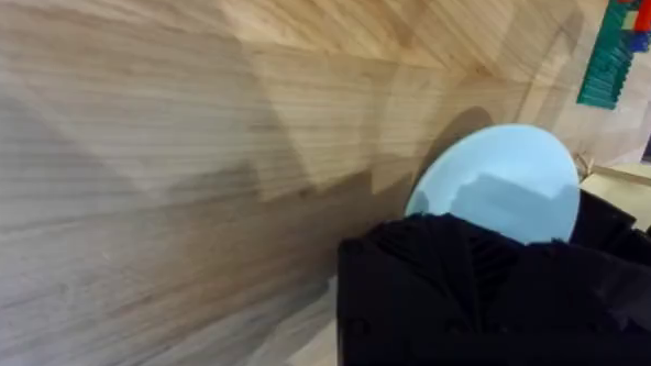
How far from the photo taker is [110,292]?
106 mm

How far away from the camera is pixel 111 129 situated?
3.73 inches

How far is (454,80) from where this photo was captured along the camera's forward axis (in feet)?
0.658

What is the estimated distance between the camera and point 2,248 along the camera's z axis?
3.40 inches

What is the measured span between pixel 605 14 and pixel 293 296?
36.7 centimetres

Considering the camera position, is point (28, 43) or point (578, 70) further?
point (578, 70)

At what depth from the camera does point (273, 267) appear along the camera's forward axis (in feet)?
0.484

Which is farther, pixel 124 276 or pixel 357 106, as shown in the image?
pixel 357 106

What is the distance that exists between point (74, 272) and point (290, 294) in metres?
0.081

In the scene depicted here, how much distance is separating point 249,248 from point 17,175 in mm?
69

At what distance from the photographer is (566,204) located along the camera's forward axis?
0.697 ft

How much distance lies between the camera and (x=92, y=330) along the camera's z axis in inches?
4.17

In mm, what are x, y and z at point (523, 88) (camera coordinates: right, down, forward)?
(132, -63, 267)

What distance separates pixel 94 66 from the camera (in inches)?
3.49

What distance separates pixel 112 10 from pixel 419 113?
134mm

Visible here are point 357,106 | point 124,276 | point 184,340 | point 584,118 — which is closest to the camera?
point 124,276

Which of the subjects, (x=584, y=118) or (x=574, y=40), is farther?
(x=584, y=118)

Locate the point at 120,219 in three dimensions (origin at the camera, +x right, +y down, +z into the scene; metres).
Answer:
(-0.052, 0.009, 0.103)

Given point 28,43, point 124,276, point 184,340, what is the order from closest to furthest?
point 28,43, point 124,276, point 184,340

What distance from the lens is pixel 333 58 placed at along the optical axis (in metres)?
0.138

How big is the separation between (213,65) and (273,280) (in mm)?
81

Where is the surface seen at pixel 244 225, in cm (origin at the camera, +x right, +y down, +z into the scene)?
(-2.7, 1.4, 13.2)
